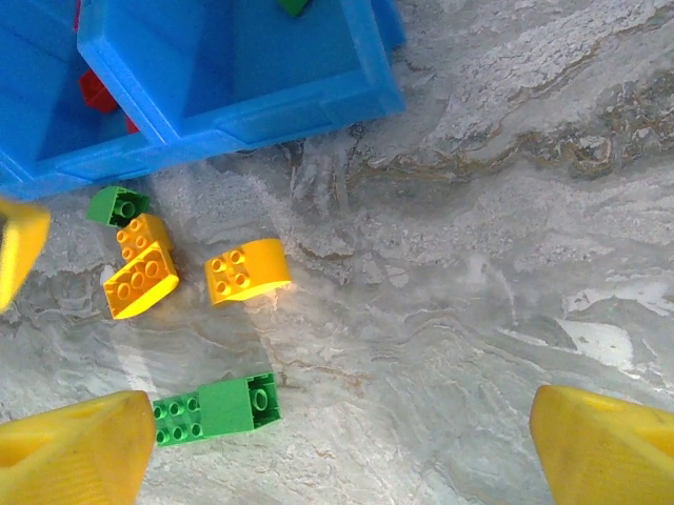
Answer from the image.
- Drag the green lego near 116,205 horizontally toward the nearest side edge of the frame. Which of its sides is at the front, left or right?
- left
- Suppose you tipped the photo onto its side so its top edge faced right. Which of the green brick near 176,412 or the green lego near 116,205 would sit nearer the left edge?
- the green brick
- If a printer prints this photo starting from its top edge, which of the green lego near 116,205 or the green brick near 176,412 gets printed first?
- the green lego
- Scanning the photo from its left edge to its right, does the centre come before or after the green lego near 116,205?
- after
